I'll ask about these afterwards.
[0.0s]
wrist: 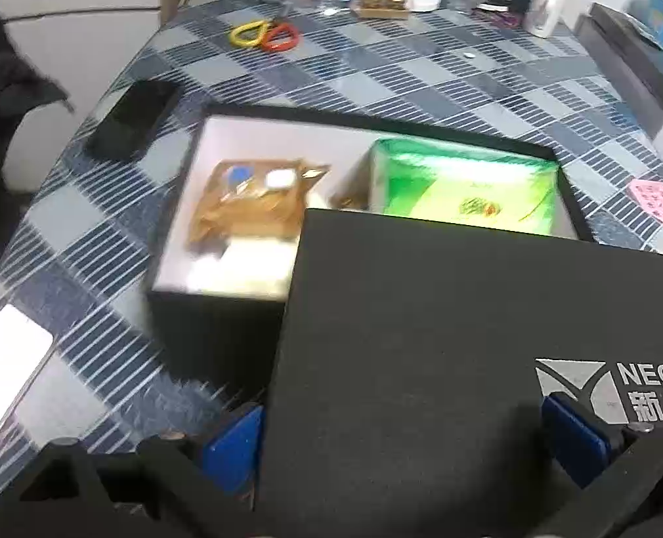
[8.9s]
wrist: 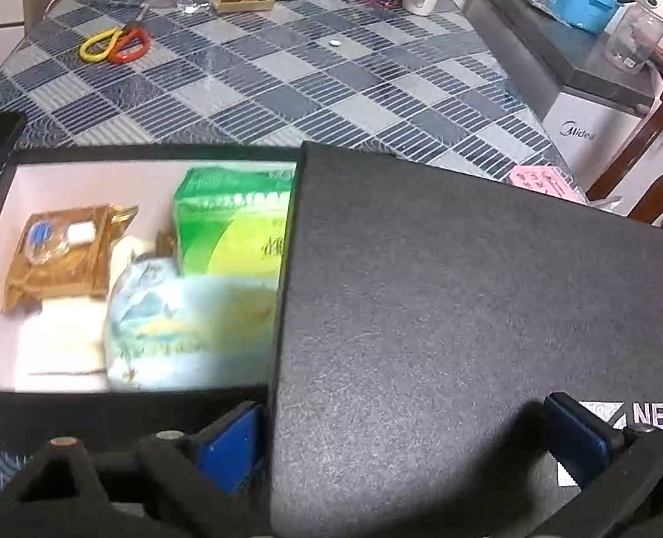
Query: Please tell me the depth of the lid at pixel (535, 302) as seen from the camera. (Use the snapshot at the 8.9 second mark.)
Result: 15.1 centimeters.
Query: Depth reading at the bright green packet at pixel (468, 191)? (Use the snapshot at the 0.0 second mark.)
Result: 33.5 centimeters.
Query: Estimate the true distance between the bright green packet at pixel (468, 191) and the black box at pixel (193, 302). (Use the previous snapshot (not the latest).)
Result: 20.1 centimeters.
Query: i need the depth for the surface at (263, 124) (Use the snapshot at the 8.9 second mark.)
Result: 57.2 centimeters.
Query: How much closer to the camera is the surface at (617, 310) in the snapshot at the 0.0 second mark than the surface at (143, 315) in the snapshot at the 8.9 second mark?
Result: 10.2 centimeters.
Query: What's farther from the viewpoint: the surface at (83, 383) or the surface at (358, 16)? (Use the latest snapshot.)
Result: The surface at (358, 16).
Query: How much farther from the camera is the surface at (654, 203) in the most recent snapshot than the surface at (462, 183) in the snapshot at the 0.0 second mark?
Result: 42.3 centimeters.
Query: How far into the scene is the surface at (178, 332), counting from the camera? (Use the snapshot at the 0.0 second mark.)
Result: 29.7 centimeters.
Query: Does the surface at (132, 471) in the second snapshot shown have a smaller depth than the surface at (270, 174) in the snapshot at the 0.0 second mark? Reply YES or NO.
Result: YES.
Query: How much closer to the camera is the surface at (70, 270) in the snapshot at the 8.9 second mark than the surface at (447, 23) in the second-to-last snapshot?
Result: 56.6 centimeters.
